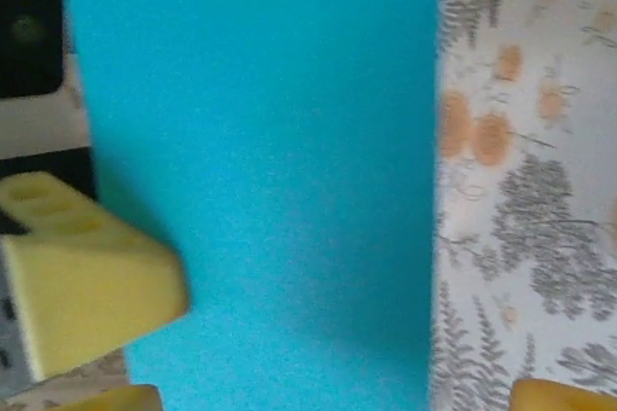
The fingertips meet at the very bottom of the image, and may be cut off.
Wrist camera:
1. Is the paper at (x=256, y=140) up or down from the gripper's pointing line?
up
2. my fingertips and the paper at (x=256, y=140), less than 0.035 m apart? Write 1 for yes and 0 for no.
0
